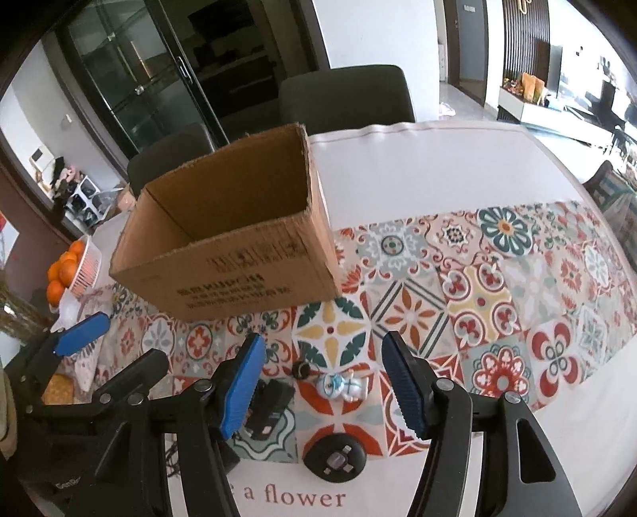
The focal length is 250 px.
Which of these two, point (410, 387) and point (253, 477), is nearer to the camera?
point (410, 387)

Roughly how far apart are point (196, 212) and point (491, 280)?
16.40 inches

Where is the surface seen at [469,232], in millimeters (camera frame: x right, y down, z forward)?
(207, -59, 296)

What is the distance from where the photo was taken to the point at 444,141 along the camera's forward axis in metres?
0.41

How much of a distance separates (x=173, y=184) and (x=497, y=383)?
463mm

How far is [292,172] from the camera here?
289mm

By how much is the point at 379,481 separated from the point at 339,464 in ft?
0.18

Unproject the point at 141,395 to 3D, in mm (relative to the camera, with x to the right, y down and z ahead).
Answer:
(-66, 44, 63)

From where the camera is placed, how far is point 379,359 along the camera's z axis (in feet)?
0.81

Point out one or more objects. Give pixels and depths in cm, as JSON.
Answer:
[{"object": "white-blue figurine", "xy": [342, 388], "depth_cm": 21.9}, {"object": "black adapter", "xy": [267, 406], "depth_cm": 21.7}, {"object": "open cardboard box", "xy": [239, 255], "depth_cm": 18.8}, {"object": "round black disc", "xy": [335, 457], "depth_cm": 17.9}, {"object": "small black knob", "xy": [301, 370], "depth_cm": 25.1}]

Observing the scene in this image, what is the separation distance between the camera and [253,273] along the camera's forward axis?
0.704 feet

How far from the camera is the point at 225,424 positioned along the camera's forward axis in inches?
2.48

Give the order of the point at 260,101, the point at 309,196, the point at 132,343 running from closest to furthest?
the point at 309,196 → the point at 132,343 → the point at 260,101

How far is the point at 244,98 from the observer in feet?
8.14

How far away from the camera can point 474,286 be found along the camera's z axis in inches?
10.19

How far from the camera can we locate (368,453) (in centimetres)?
19.6

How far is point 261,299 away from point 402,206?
239 millimetres

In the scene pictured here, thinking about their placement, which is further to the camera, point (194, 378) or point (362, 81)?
point (362, 81)
